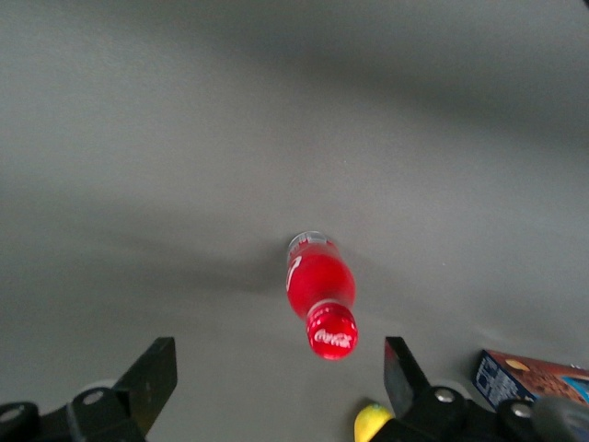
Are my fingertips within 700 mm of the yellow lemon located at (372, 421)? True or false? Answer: true
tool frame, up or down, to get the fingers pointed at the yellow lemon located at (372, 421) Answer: down
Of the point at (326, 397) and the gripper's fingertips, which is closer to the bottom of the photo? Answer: the point at (326, 397)
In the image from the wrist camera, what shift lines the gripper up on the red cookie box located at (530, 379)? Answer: right: 235 mm, down: 124 mm
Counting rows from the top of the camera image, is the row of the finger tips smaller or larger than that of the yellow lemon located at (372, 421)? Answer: smaller
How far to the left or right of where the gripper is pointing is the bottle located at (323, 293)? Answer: right: 25 mm
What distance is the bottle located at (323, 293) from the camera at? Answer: approx. 220 mm
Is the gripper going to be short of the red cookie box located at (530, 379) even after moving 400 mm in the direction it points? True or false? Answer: false
